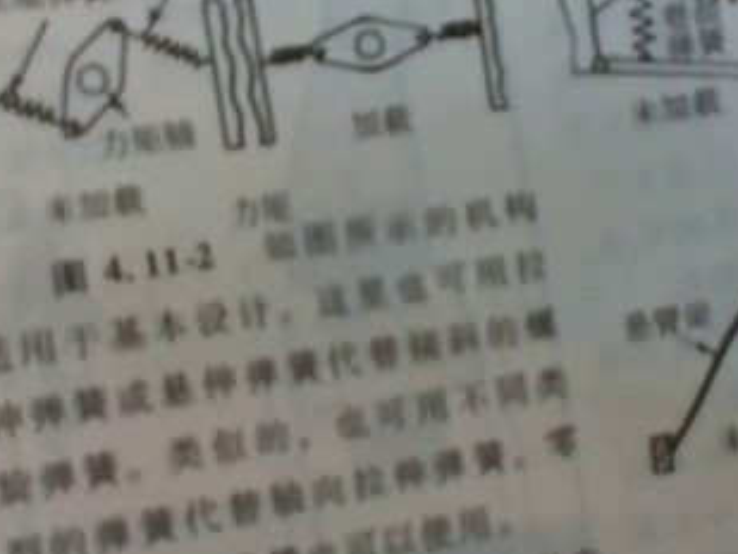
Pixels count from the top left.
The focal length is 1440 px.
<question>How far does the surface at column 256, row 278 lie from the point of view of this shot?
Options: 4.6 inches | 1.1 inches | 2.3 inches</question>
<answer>4.6 inches</answer>
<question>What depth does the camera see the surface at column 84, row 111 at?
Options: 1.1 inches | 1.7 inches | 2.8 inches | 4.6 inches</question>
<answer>4.6 inches</answer>
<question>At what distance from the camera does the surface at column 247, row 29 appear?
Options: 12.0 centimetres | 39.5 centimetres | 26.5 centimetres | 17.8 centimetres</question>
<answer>12.0 centimetres</answer>
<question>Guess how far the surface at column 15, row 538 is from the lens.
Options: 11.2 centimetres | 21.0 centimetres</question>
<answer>11.2 centimetres</answer>
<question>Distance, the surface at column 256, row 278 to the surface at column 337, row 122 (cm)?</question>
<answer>1.5 centimetres.</answer>
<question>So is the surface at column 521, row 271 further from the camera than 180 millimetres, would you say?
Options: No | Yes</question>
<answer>No</answer>
